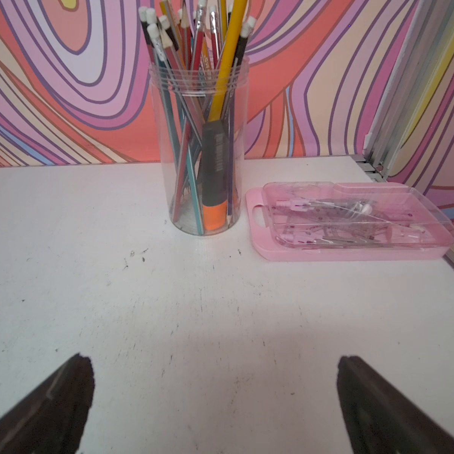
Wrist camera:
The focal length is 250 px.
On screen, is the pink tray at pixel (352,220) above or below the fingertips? above
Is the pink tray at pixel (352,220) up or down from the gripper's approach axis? down
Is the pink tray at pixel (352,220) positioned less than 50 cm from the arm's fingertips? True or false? true
